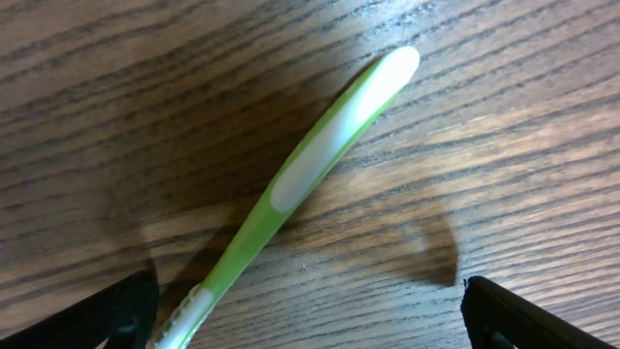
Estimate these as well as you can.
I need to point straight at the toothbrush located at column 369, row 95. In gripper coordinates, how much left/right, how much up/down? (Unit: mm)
right: 15 mm; up: 56 mm

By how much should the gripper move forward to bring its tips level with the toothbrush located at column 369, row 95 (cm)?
0.7 cm

